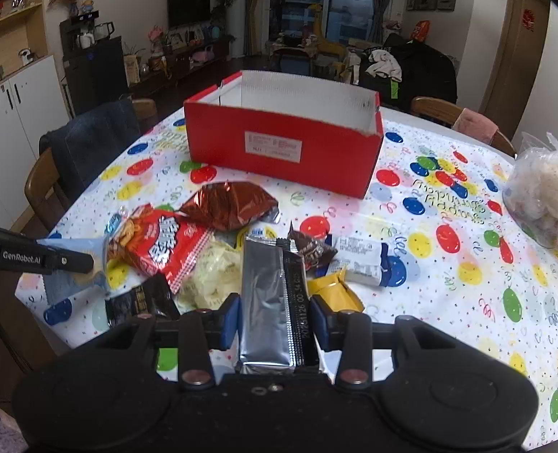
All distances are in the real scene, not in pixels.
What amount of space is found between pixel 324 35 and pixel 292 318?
16.755 feet

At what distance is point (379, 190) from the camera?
398 mm

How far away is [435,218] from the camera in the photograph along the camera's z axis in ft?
1.178

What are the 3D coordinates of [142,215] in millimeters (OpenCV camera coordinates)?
(-162, -15, 291)

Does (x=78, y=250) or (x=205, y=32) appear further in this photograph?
(x=205, y=32)

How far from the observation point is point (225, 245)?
0.808 feet

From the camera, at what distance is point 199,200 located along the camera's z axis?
0.965 ft

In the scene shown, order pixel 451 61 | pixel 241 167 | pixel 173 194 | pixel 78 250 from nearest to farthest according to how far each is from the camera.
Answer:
1. pixel 78 250
2. pixel 173 194
3. pixel 241 167
4. pixel 451 61

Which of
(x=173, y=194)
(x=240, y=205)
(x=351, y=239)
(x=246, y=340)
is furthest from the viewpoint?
(x=173, y=194)

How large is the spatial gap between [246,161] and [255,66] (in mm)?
3976

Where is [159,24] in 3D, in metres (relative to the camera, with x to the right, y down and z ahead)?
(-1.491, -2.574, 2.424)

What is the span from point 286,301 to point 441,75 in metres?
2.234

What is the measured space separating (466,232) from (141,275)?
0.456 m

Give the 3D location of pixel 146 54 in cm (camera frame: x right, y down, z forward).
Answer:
(-156.7, -206.9, 242.8)

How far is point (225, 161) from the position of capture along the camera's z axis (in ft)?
1.319

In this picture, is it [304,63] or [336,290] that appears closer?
[336,290]

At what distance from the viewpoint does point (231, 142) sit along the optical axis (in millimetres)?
372

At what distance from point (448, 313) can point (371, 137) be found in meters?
0.227

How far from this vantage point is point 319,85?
18.44 inches

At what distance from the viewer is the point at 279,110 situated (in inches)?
20.79

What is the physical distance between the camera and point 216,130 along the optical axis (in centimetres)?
36.4

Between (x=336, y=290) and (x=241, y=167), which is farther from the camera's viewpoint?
(x=241, y=167)

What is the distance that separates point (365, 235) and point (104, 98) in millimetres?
2432
